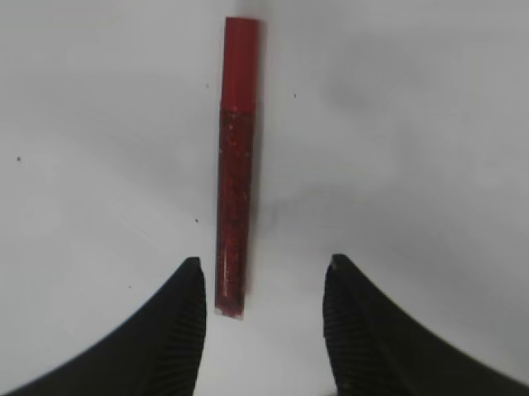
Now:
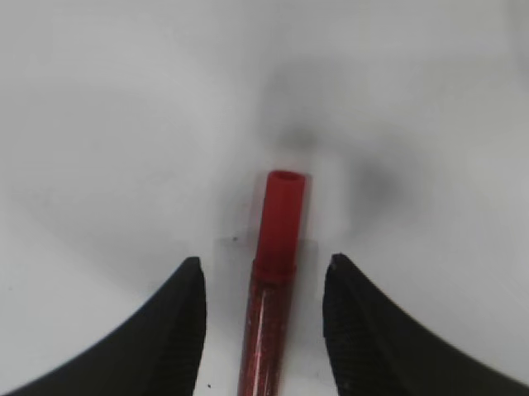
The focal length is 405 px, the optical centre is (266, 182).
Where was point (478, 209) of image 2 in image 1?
[404, 50]
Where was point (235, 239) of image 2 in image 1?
[205, 88]
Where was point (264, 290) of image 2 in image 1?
[225, 121]
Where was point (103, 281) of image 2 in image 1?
[103, 130]
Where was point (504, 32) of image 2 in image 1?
out of view
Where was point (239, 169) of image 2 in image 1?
[203, 23]
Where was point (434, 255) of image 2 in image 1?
[369, 95]
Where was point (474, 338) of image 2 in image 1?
[407, 170]
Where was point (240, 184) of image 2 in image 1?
[205, 37]
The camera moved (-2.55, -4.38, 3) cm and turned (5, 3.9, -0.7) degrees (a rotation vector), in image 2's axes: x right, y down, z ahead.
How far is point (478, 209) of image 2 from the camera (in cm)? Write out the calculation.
In image 1: (404, 50)
Lens distortion: small
With the camera's turn undone = (404, 50) rotated by (-5, -3.9, 0.7) degrees = (372, 92)
Shift in y = 92 − 209 = -117 px
Pixels from centre = 92 − 182 = -90 px
Depth = (focal length × move down − pixels from centre × move ahead) ÷ shift = (405 × (-4.38) − (-90) × 3) ÷ (-117) = (-1773.9 − (-270)) ÷ (-117) = -1503.9 ÷ (-117) = 12.9 cm
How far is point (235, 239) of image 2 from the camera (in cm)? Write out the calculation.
In image 1: (205, 88)
Lens distortion: small
With the camera's turn undone = (205, 88) rotated by (-5, -3.9, 0.7) degrees = (179, 123)
Shift in y = 123 − 239 = -116 px
Pixels from centre = 123 − 182 = -59 px
Depth = (focal length × move down − pixels from centre × move ahead) ÷ shift = (405 × (-4.38) − (-59) × 3) ÷ (-116) = (-1773.9 − (-177)) ÷ (-116) = -1596.9 ÷ (-116) = 13.8 cm
